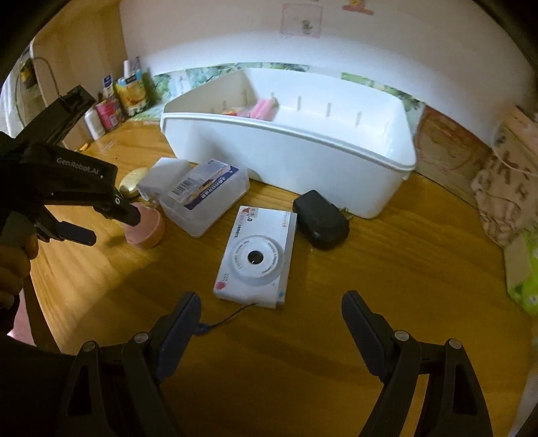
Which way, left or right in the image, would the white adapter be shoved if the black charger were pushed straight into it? left
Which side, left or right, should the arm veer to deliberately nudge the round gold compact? left
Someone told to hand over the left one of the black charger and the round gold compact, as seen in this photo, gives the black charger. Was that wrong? yes
